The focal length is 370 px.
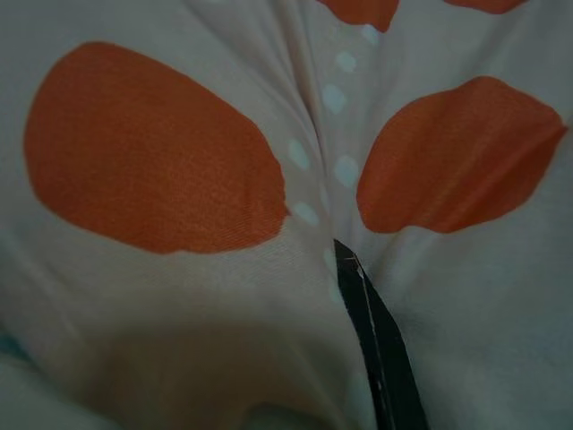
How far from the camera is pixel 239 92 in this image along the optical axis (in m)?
0.079

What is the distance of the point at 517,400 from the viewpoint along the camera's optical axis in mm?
68

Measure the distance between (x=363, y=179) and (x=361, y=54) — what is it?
35mm

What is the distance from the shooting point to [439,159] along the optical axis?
0.096m

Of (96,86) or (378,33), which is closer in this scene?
(96,86)

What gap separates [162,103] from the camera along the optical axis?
70mm

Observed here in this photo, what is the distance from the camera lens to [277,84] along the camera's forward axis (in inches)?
3.38

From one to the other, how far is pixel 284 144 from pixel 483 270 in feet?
0.173

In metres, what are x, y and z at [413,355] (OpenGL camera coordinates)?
(0.026, -0.030, -0.077)

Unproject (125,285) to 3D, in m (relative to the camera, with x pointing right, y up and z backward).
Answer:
(-0.028, -0.012, -0.062)

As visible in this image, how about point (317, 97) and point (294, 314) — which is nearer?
point (294, 314)

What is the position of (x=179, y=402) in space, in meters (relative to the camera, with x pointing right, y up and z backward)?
(-0.019, -0.033, -0.063)

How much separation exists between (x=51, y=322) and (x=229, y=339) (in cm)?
3.1

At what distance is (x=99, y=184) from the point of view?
0.065 m

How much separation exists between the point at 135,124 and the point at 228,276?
0.033 m

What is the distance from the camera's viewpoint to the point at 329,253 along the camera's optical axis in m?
0.073

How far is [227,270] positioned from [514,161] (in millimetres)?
76

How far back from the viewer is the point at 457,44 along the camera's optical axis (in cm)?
10.8

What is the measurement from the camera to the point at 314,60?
9.3 centimetres
